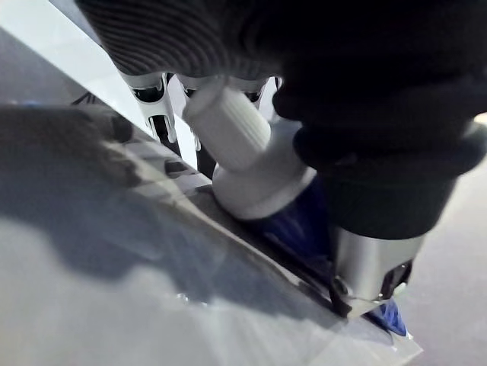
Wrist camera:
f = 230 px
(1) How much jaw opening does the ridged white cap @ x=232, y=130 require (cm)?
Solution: 2.4 centimeters.
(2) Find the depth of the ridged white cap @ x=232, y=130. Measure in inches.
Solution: 3.3 inches.
